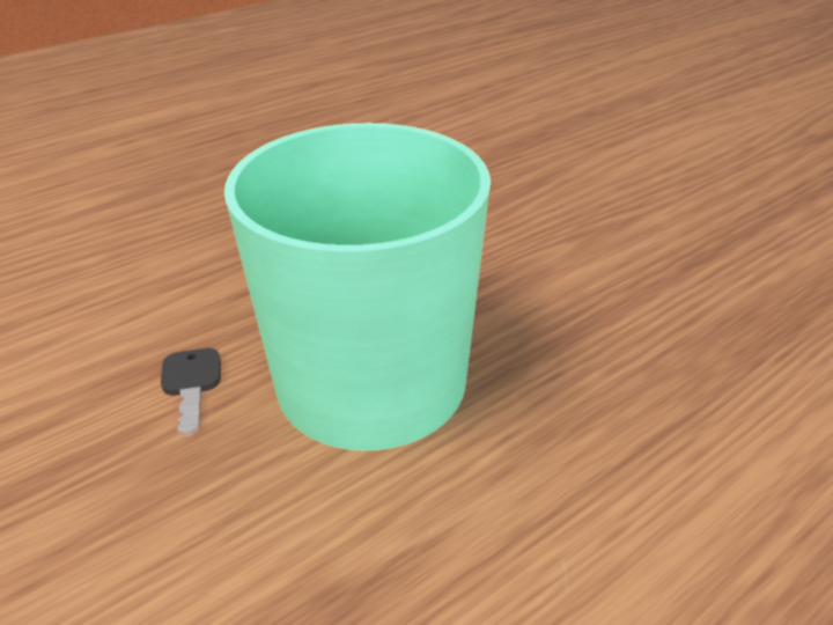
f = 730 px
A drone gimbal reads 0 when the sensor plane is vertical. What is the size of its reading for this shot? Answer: 38°.
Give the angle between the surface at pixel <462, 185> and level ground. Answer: 87°.
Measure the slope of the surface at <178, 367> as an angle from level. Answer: 0°.
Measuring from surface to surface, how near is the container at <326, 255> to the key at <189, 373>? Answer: 24 mm.
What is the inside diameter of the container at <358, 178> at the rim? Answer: 85 mm.
